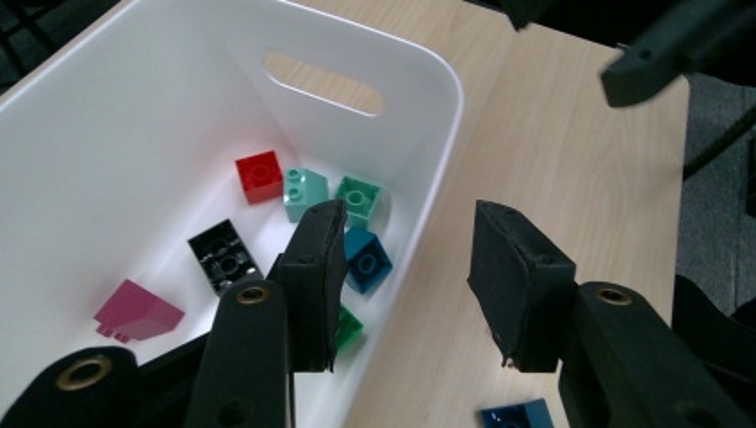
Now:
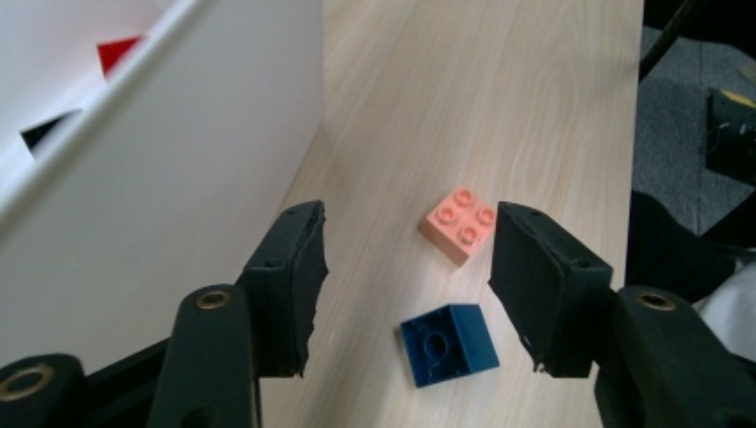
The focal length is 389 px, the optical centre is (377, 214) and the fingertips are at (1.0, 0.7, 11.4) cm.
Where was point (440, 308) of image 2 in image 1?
[516, 405]
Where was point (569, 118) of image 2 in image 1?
[619, 222]
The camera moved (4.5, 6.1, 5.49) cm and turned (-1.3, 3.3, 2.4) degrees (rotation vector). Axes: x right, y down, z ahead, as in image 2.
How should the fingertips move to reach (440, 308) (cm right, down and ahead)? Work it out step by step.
Match in image 1: (516, 405)
Lens distortion: small
Without the rotation = (516, 405) rotated by (1.3, -3.3, -2.4) degrees = (497, 385)
Disparity in y = 385 − 308 = 77 px
Pixels from centre = 385 − 214 = 171 px
Depth = (focal length × move down − pixels from centre × move ahead) ÷ disparity = (389 × 6.1 − 171 × 5.49) ÷ 77 = (2372.9 − 938.79) ÷ 77 = 1434.11 ÷ 77 = 18.6 cm
Right of the camera = (x − centre x) × depth ÷ focal length = (440 − 377) × 18.6 ÷ 389 = 3.0 cm
Down from the camera = (y − centre y) × depth ÷ focal length = (308 − 214) × 18.6 ÷ 389 = 4.5 cm
Offset = (right, down, depth) − fingertips = (3.0, 4.5, 18.6) − (1.0, 0.7, 11.4) = (2.0, 3.8, 7.2) cm
Between the fingers? no
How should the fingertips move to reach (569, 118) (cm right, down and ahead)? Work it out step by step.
Match in image 1: (619, 222)
Lens distortion: small
Without the rotation = (619, 222) rotated by (1.3, -3.3, -2.4) degrees = (589, 204)
Disparity in y = 204 − 118 = 86 px
Pixels from centre = 204 − 214 = -10 px
Depth = (focal length × move down − pixels from centre × move ahead) ÷ disparity = (389 × 6.1 − (-10) × 5.49) ÷ 86 = (2372.9 − (-54.9)) ÷ 86 = 2427.8 ÷ 86 = 28.2 cm
Right of the camera = (x − centre x) × depth ÷ focal length = (569 − 377) × 28.2 ÷ 389 = 13.9 cm
Down from the camera = (y − centre y) × depth ÷ focal length = (118 − 214) × 28.2 ÷ 389 = -7.0 cm
Offset = (right, down, depth) − fingertips = (13.9, -7.0, 28.2) − (1.0, 0.7, 11.4) = (12.9, -7.7, 16.8) cm
Between the fingers? no
